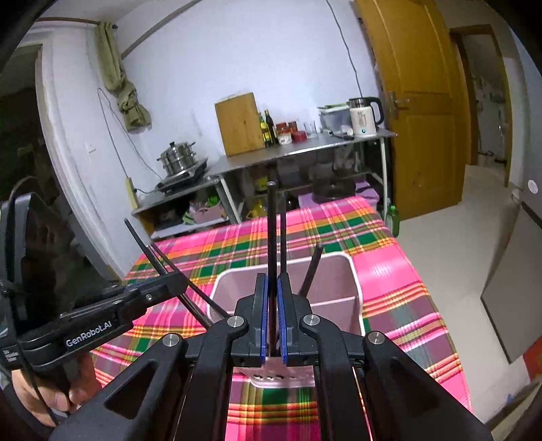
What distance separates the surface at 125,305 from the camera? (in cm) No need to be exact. Somewhere near 10 cm.
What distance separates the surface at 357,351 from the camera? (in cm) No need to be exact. Somewhere near 6 cm.
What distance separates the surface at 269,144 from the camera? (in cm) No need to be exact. Somewhere near 147 cm.
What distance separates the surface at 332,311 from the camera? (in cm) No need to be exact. Somewhere near 19 cm.
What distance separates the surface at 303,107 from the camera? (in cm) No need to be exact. Somewhere near 137 cm.
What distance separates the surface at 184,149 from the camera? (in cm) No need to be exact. Somewhere near 129 cm.
